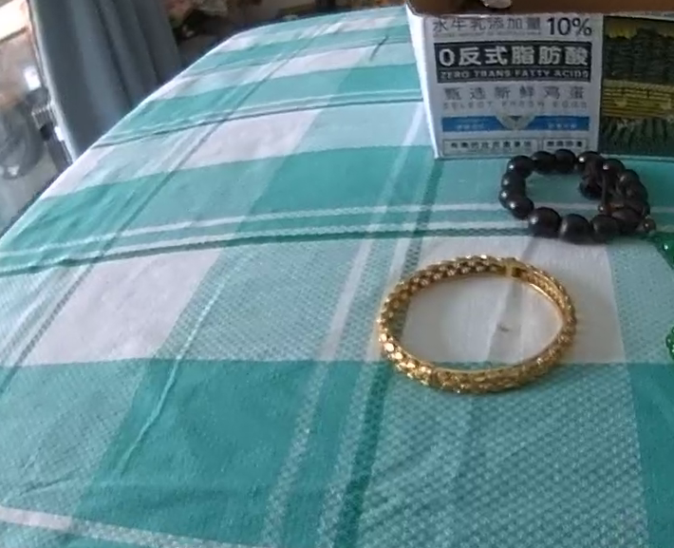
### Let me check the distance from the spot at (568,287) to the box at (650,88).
From the spot at (568,287) to the box at (650,88) it is 13.2 cm.

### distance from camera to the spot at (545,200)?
The spot at (545,200) is at a depth of 25.5 cm.

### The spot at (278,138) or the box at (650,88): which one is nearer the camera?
Of the spot at (278,138) and the box at (650,88), nearest the camera position is the box at (650,88).

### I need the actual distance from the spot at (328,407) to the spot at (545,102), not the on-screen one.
Measured point to point, the spot at (328,407) and the spot at (545,102) are 19.2 cm apart.

